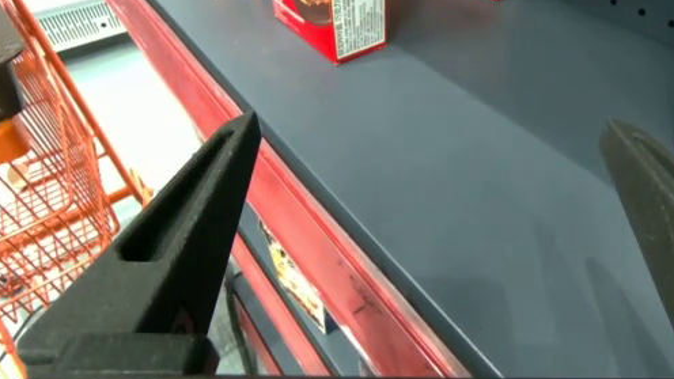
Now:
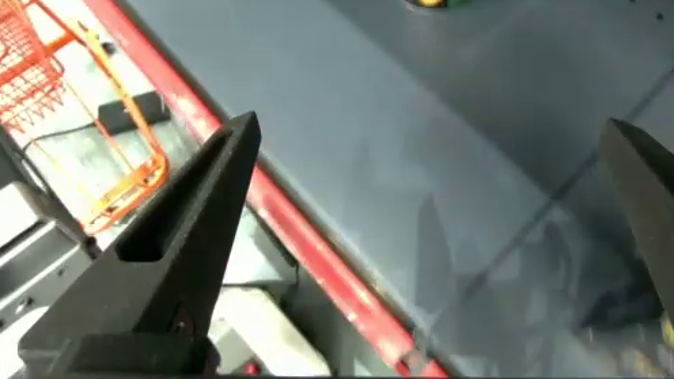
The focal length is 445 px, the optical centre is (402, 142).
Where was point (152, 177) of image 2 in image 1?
hidden
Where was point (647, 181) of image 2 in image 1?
on the gripper
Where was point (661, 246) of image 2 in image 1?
on the gripper
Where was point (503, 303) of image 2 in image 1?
out of view
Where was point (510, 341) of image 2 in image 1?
out of view
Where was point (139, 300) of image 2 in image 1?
on the gripper
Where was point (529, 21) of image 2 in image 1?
out of view
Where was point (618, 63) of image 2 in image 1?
out of view
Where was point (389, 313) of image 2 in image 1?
out of view
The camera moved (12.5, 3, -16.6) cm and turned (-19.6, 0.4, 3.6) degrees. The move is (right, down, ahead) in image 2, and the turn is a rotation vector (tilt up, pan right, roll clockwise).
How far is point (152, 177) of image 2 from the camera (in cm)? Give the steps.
Same point in image 1: hidden, so can't triangulate
Depth by eye: about 127.9 cm
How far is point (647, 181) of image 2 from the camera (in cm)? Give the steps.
Same point in image 1: it moves with the camera, so can't triangulate
Depth by eye: about 9.9 cm
